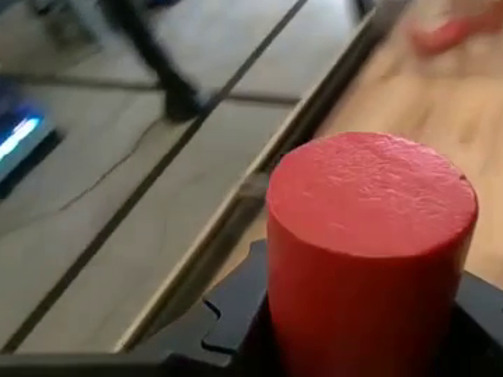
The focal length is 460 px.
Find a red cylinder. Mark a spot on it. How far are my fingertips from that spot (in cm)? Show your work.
Where the fingertips would meet: pixel (338, 266), depth ≈ 11.0 cm
Red cylinder: pixel (370, 201), depth ≈ 5.9 cm
Forward = object depth − fingertip depth = 5.9 − 11.0 = -5.1 cm
Right of the fingertips ≈ 0.0 cm
Down from the fingertips ≈ -1.7 cm
Distance = √(forward² + right² + down²) = √((-5.1)² + 0.0² + (-1.7)²) = 5.4 cm
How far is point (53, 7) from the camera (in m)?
3.12
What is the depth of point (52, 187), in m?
2.19
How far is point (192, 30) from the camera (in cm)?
284.2
